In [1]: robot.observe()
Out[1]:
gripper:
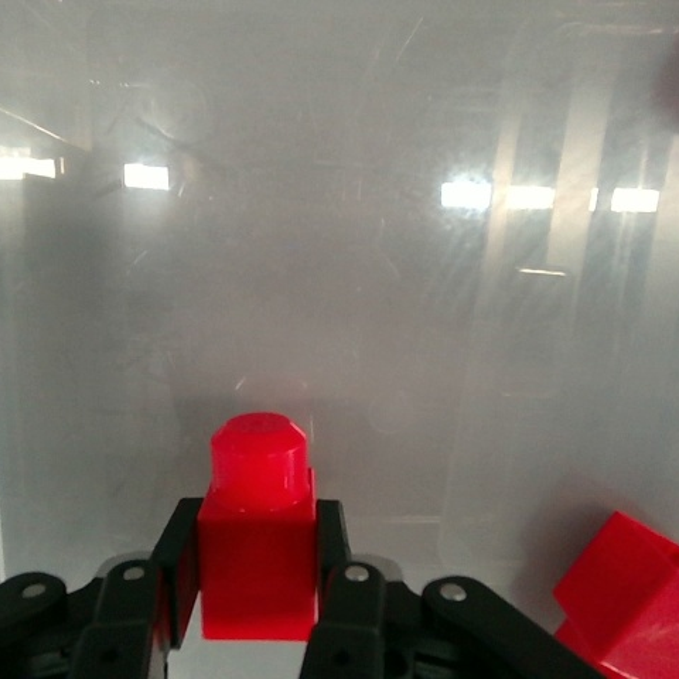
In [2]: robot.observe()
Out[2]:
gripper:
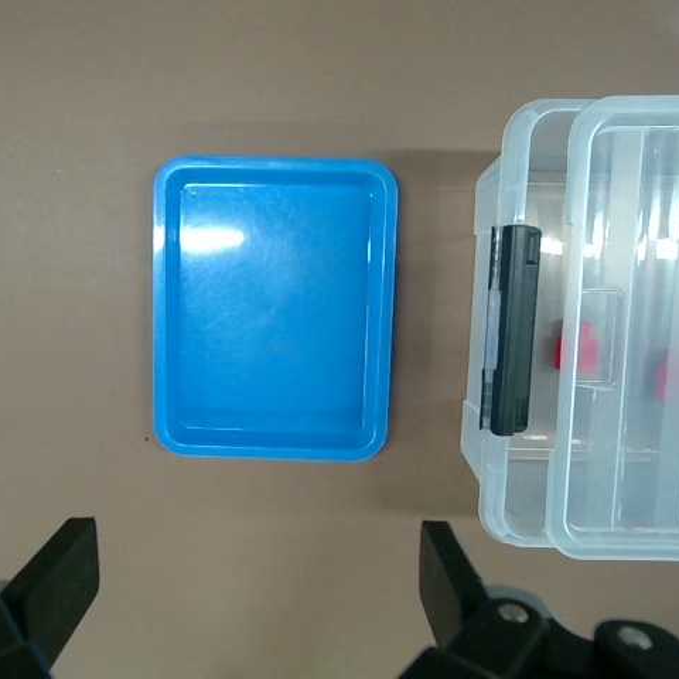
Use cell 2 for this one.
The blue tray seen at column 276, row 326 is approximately 26.7 centimeters in width.
